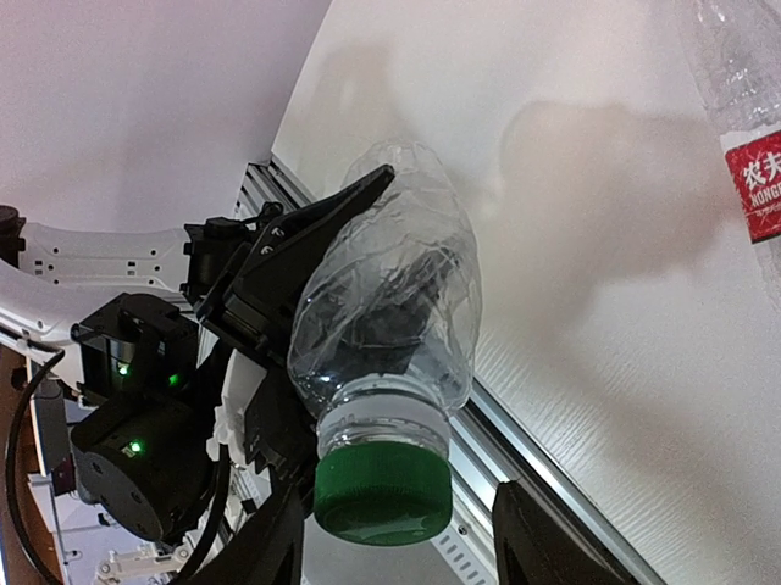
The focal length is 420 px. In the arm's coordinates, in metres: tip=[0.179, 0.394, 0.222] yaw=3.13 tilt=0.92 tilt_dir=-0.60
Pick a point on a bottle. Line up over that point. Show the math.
Bottle: pixel (381, 360)
Going straight down, the gripper lands at: (637, 372)
Gap right in the image: about -0.011 m
Gap up in the image: about 0.036 m
Image right, in the arm's axes = (cos(yaw), sin(yaw)) = (cos(3.13), sin(3.13)) = (-1.000, 0.012)
Image up, in the arm's axes = (-sin(yaw), cos(yaw)) = (-0.012, -1.000)
Move = gap right * image right + gap up * image up = -0.011 * (-1.000, 0.012) + 0.036 * (-0.012, -1.000) = (0.011, -0.036) m
Target = tip + move = (0.179, 0.394) + (0.011, -0.036) = (0.190, 0.358) m
Length of the move = sqrt(0.011^2 + (-0.036)^2) = 0.038 m
Already lined up (within 0.02 m)? 0.038 >= 0.02, so no
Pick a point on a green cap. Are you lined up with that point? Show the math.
Green cap: pixel (383, 494)
Going straight down, the gripper lands at: (637, 372)
Gap right in the image: about 0.013 m, after correcting for the viewing angle (in raw pixels, the point is left of the landing spot)
Gap up in the image: about 0.013 m, after correcting for the viewing angle (in raw pixels, the point is below the landing spot)
Image right, in the arm's axes = (cos(yaw), sin(yaw)) = (cos(3.13), sin(3.13)) = (-1.000, 0.012)
Image up, in the arm's axes = (-sin(yaw), cos(yaw)) = (-0.012, -1.000)
Move = gap right * image right + gap up * image up = 0.013 * (-1.000, 0.012) + 0.013 * (-0.012, -1.000) = (-0.013, -0.013) m
Target = tip + move = (0.179, 0.394) + (-0.013, -0.013) = (0.166, 0.381) m
Length of the move = sqrt((-0.013)^2 + (-0.013)^2) = 0.018 m
Lined up (within 0.02 m)? 0.018 < 0.02, so yes
